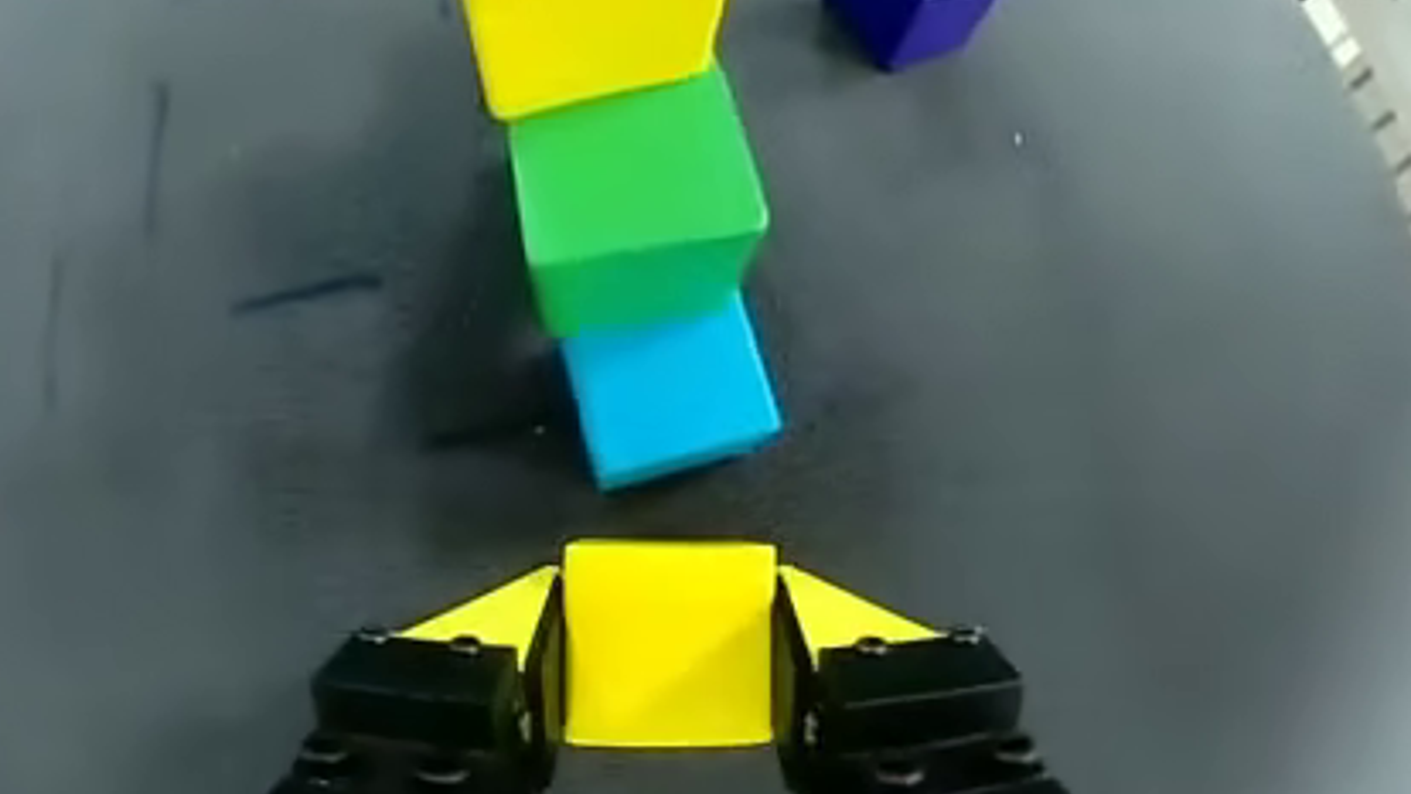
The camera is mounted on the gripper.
I'd like the distance from the camera to the green cube at (639, 185). Answer in inches. Tell me briefly. The distance from the camera to the green cube at (639, 185) is 3.5 inches.
What's the camera's distance to the blue cube at (669, 393)? Answer in inches. Tell me briefly. The distance from the camera to the blue cube at (669, 393) is 4.4 inches.
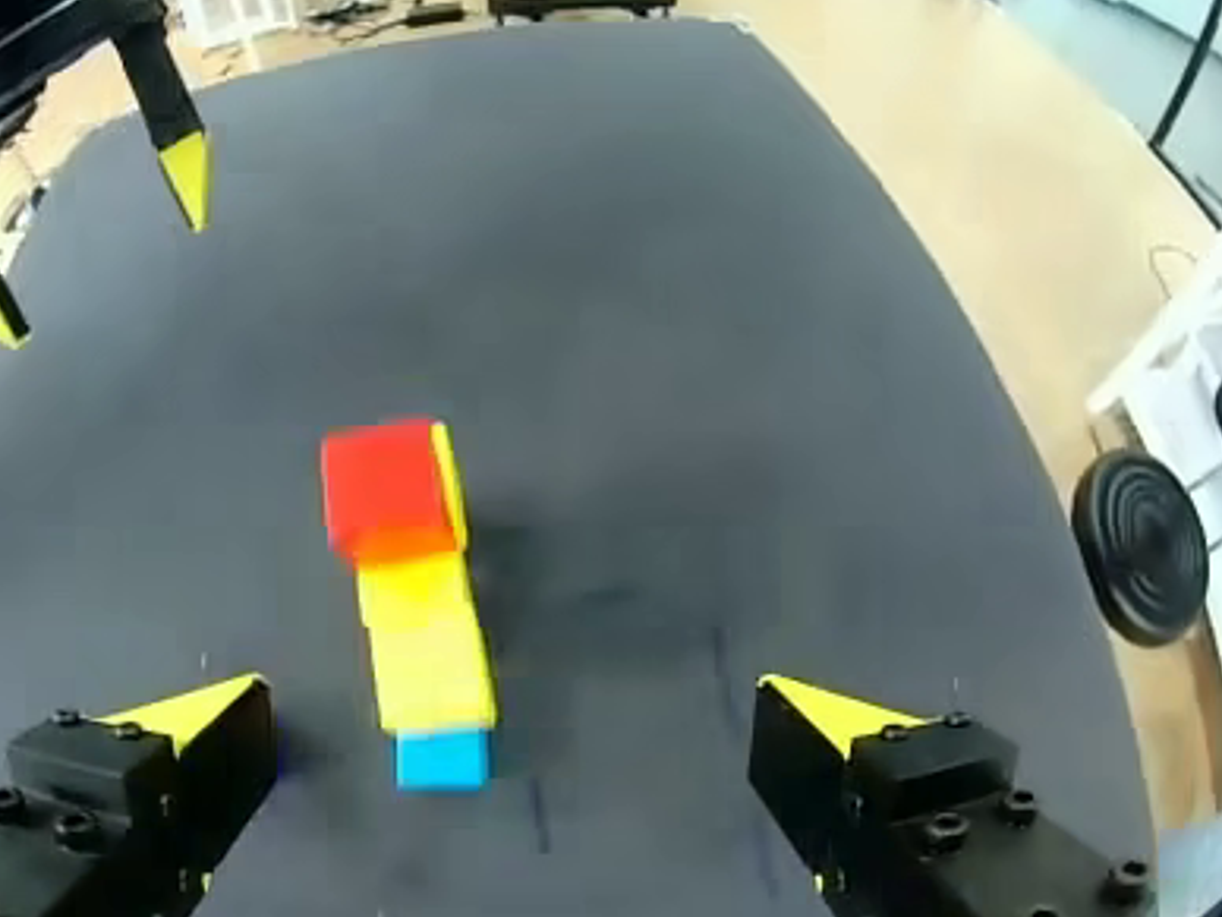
I'd like the distance from the camera to the small red cube at (385, 515). Answer in inches. Tell me briefly. The distance from the camera to the small red cube at (385, 515) is 6.5 inches.
What's the camera's distance to the yellow cube at (436, 688)? Answer in inches. Tell me briefly. The distance from the camera to the yellow cube at (436, 688) is 6.6 inches.
